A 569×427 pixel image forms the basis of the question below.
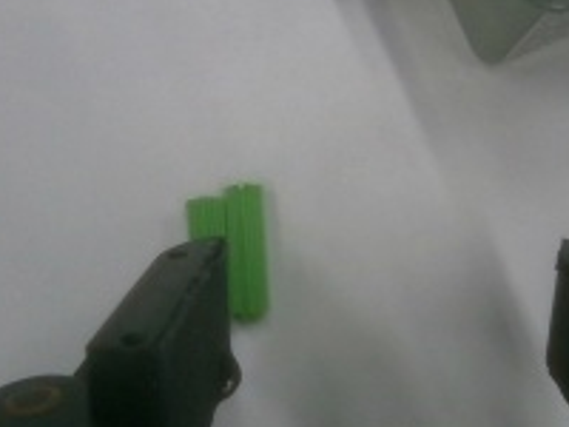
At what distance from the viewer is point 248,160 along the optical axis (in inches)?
4.82

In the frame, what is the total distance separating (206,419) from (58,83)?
0.076m

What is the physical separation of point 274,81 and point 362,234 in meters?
0.035

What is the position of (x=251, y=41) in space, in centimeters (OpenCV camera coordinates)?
(-0.6, -3.4, 12.5)

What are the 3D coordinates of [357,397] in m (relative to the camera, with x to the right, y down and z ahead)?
(0.014, 0.035, 0.117)

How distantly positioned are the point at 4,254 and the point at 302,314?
0.192 feet

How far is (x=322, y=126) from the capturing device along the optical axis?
123 mm

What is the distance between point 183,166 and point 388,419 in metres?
0.063

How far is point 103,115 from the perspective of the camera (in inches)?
4.90

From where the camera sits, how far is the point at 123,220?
0.402ft

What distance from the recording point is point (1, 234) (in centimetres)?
12.3

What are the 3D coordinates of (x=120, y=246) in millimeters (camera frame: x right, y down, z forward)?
(-31, 6, 122)

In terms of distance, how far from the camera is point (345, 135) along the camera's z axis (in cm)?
12.2

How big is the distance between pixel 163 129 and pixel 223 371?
5.4cm

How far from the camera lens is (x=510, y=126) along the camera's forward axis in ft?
0.398

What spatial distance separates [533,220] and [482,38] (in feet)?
0.120

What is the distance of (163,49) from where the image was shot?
0.125m

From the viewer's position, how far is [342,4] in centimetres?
12.5
